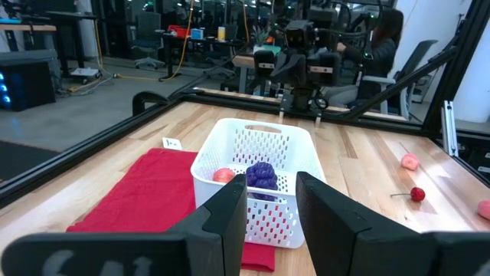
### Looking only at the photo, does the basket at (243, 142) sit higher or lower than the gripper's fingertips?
higher

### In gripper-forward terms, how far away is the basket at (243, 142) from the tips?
~33.3 centimeters

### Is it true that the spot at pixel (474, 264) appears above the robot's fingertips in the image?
no

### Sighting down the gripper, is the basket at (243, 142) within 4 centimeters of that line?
no

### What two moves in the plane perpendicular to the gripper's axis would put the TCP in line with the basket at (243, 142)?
left: 1.9 centimeters; down: 10.5 centimeters

